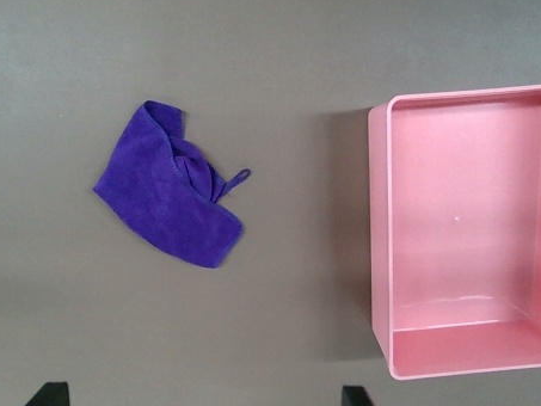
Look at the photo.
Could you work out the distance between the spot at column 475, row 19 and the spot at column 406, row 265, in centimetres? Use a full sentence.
A string stretched from the spot at column 475, row 19 to the spot at column 406, row 265 would measure 31.0 cm.
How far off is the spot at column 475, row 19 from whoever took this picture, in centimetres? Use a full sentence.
The spot at column 475, row 19 is at a depth of 57.3 cm.
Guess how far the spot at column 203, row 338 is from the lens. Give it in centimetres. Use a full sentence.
In this image, the depth of the spot at column 203, row 338 is roughly 61.7 cm.
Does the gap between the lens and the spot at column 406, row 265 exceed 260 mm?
Yes
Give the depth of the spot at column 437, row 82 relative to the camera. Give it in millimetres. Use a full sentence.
In this image, the depth of the spot at column 437, row 82 is roughly 582 mm.
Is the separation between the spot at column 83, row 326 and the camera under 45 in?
Yes
